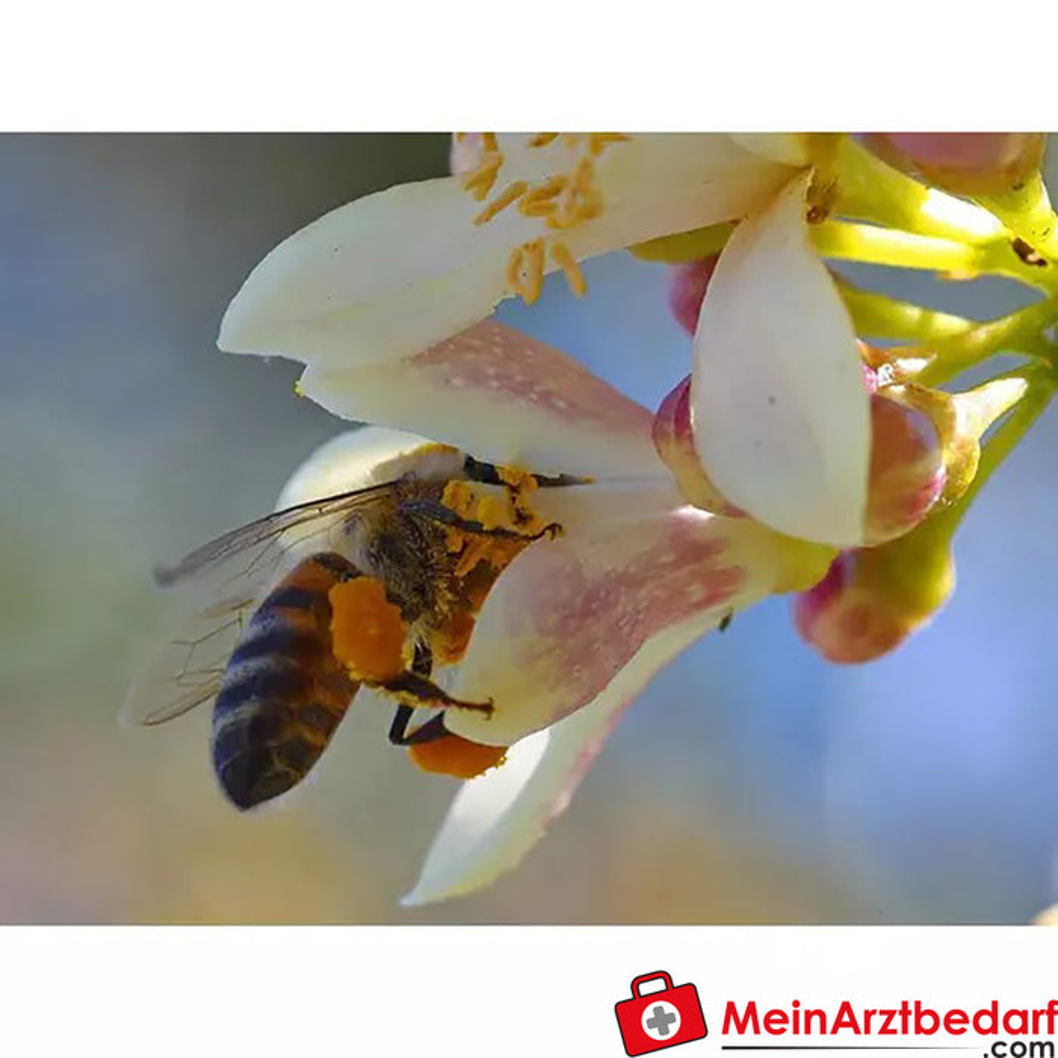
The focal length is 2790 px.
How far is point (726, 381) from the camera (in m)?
0.066
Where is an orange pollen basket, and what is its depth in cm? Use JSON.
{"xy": [366, 631], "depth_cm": 7.6}
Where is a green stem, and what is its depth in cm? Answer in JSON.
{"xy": [925, 251], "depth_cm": 7.4}
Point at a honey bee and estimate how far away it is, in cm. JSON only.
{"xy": [340, 612], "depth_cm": 7.6}
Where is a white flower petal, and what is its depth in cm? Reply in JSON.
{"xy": [463, 262], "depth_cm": 7.2}
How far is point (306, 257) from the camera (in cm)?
7.4
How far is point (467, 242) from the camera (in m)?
0.072
